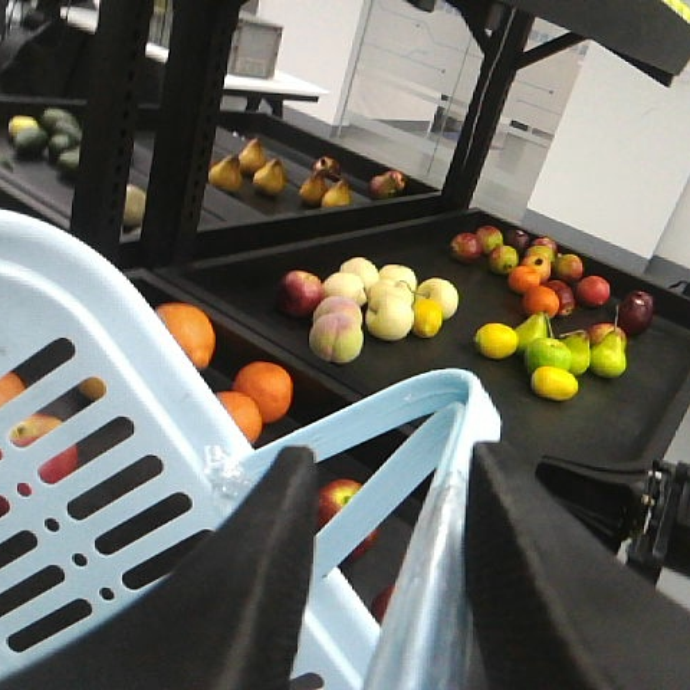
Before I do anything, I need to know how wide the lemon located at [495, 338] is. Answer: The lemon located at [495, 338]: about 3.0 inches.
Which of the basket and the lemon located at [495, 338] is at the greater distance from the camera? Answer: The lemon is farther.
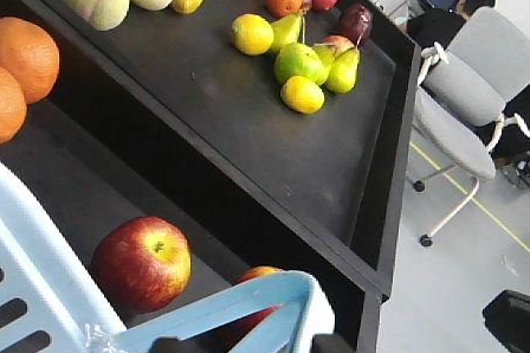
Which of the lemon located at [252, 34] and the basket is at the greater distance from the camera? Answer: The lemon is farther.
